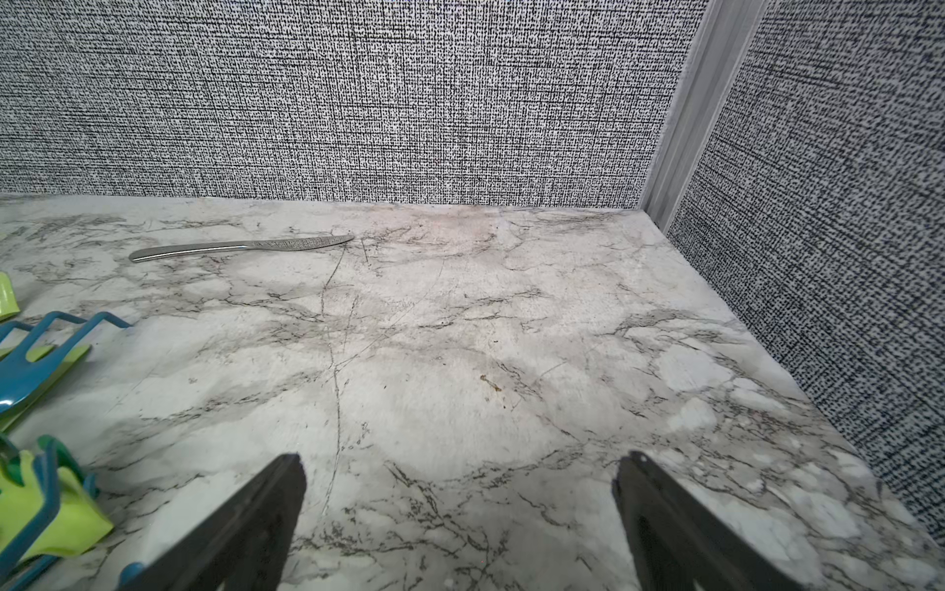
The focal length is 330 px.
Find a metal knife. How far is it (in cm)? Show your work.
Pixel: (241, 246)
Edges: (129, 255), (351, 239)
Size in pixels = √((351 - 129)² + (255 - 239)²) = 223 px
Real size ≈ 23.8 cm
Depth = focal length · real size / size in pixels = 330 · 23.8 / 223 = 35.2 cm
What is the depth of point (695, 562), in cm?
7.0
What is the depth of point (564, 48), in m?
0.391
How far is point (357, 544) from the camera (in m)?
0.170
